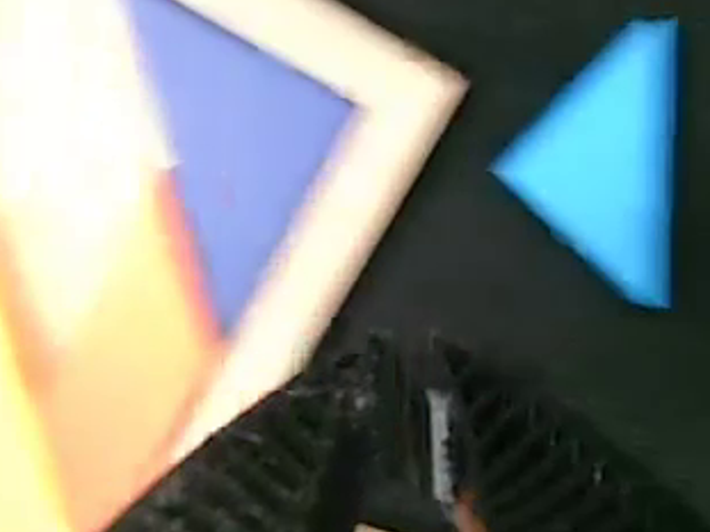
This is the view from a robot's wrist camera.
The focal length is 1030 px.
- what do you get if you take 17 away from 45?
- 45 minus 17 is 28.
- Tell me how far into the scene the blue triangle seen at (601, 163) sits, measured from the camera.
- 0.168 metres
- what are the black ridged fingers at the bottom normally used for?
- grabbing and holding things
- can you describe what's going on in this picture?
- a pale frame with purple-blue, orange and yellow areas inside sits on the left, and a bright blue triangle lies by itself on a dark surface to the right. black ridged parts poke in from the bottom edge. the left side is washed out by bright light.
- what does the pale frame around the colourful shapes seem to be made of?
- it looks like it's made of light wood.
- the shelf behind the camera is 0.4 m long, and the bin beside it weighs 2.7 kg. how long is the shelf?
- 0.4 m
